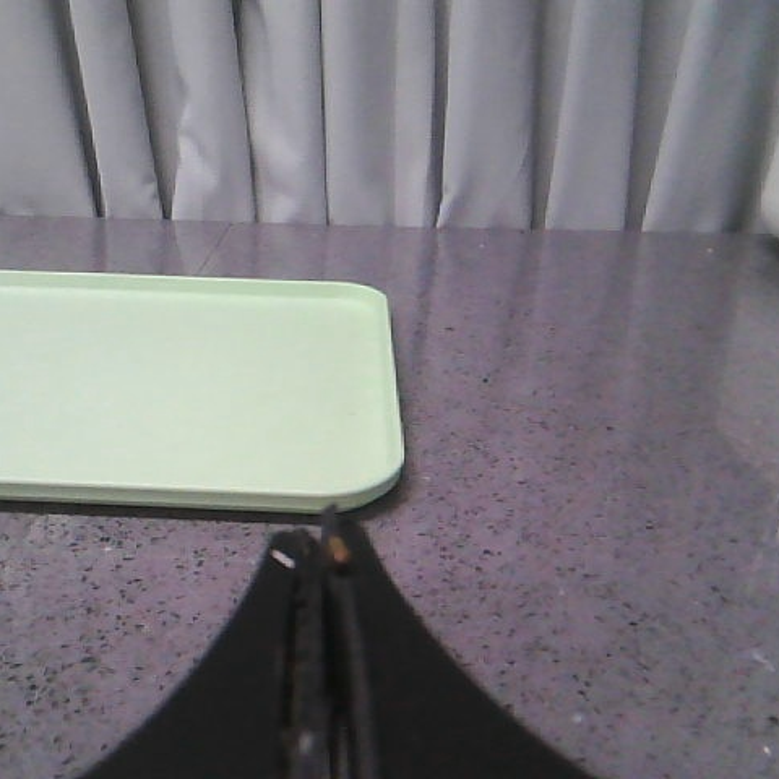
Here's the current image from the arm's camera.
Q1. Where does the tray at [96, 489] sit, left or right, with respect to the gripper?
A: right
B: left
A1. B

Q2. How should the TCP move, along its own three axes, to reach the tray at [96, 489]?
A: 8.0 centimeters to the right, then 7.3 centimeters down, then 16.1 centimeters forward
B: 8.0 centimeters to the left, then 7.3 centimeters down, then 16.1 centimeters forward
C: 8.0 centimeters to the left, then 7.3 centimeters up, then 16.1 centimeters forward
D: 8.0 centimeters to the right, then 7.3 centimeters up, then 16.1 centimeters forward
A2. B

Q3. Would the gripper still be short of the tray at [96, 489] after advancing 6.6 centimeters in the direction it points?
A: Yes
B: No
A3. A

